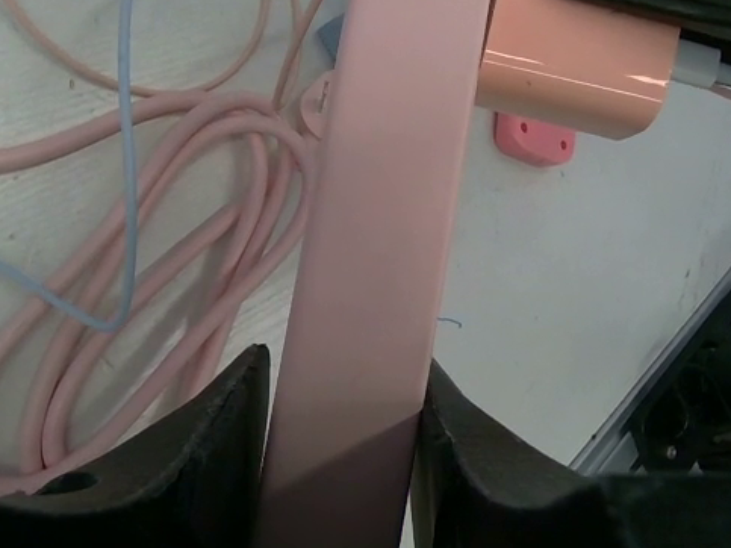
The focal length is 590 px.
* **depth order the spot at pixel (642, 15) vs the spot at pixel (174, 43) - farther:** the spot at pixel (174, 43)
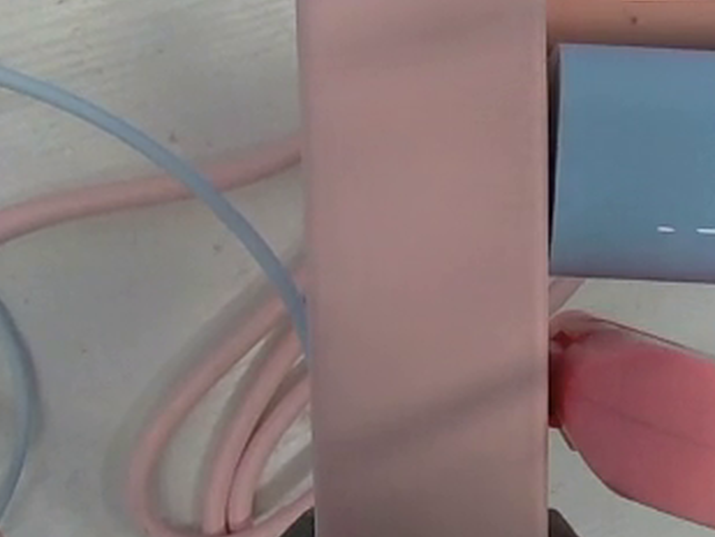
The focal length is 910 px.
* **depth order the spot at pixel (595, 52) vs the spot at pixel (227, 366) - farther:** the spot at pixel (227, 366)
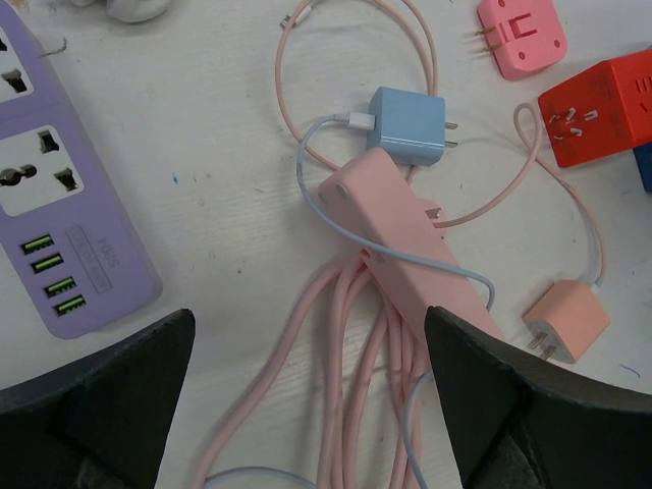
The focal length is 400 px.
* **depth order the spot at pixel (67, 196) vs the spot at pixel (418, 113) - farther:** the spot at pixel (418, 113)
